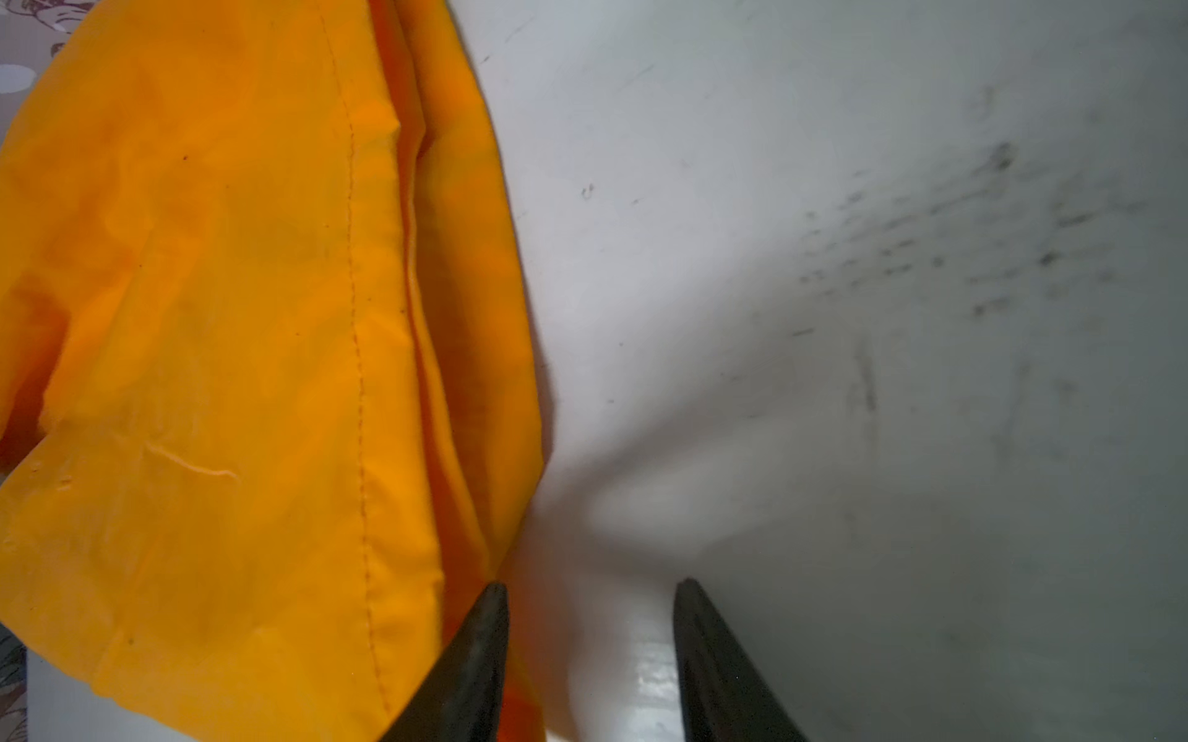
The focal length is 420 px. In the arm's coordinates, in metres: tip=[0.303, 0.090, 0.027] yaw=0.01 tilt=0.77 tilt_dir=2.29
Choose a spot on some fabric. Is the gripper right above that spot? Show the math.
Fabric: at (270, 384)
Where the gripper would land: (615, 581)
Gap right in the image ~ -0.114 m
Gap up in the image ~ 0.048 m
Image right, in the arm's axes = (cos(yaw), sin(yaw)) = (cos(0.01), sin(0.01)) = (1.000, 0.010)
Image up, in the arm's axes = (-sin(yaw), cos(yaw)) = (-0.010, 1.000)
Move = gap right * image right + gap up * image up = -0.114 * (1.000, 0.010) + 0.048 * (-0.010, 1.000) = (-0.114, 0.047) m
Target = tip + move = (0.303, 0.090) + (-0.114, 0.047) = (0.189, 0.137) m
Distance to move = sqrt((-0.114)**2 + 0.047**2) = 0.123 m
Lined up (within 0.02 m)? 0.123 >= 0.02, so no
